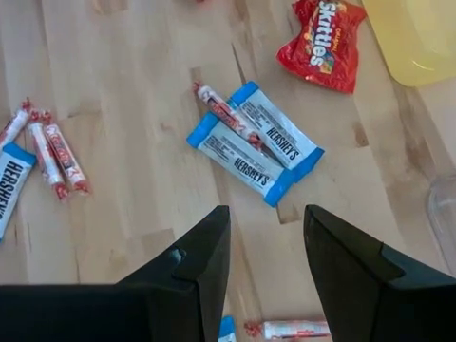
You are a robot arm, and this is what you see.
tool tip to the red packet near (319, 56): 19.2 centimetres
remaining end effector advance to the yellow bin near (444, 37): 18.8 centimetres
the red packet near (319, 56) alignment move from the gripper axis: right 5.1 centimetres; up 5.4 centimetres
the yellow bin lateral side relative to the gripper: right
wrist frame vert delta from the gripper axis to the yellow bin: up 7.0 centimetres
